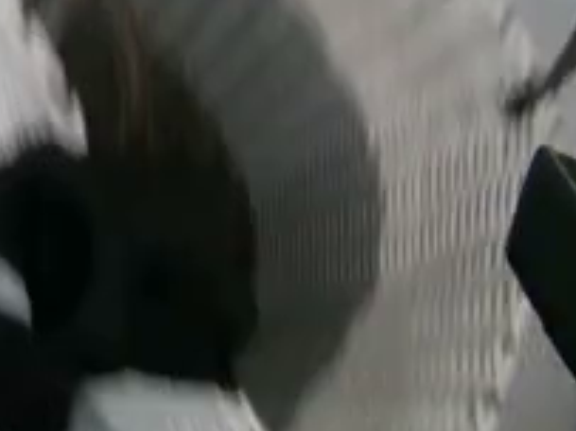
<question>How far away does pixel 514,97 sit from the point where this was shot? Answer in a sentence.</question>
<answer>I'd estimate 0.587 meters.</answer>
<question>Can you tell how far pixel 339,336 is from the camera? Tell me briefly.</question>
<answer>About 0.646 meters from the camera.</answer>
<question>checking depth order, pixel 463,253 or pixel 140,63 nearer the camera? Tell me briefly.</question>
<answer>Pixel 140,63.</answer>
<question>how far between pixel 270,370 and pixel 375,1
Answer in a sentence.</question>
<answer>I get 0.270 meters.</answer>
